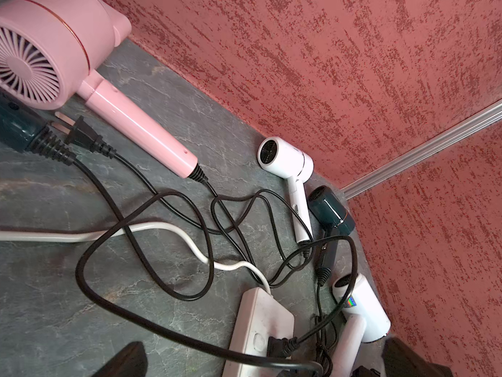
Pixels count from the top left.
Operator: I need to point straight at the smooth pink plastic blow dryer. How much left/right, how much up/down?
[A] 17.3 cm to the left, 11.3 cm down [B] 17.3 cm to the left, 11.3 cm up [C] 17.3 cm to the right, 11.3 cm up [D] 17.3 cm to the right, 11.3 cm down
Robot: [B]
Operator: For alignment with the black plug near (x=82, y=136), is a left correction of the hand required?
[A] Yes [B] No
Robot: [A]
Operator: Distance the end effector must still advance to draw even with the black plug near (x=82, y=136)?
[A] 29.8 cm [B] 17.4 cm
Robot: [B]
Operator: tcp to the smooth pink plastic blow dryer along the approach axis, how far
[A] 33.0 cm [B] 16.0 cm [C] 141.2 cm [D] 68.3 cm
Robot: [B]
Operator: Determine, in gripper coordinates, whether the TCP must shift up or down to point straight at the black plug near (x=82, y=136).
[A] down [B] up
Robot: [B]
